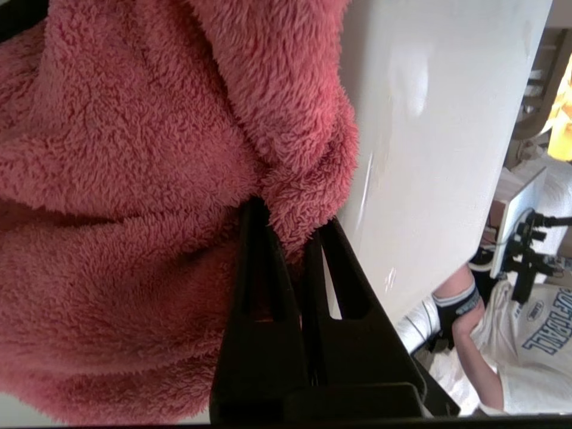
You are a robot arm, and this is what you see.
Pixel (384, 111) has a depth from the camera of 23.4 centimeters.
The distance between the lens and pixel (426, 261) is 38.4 centimeters.
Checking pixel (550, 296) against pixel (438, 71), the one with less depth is pixel (438, 71).
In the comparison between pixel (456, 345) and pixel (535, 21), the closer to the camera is pixel (535, 21).
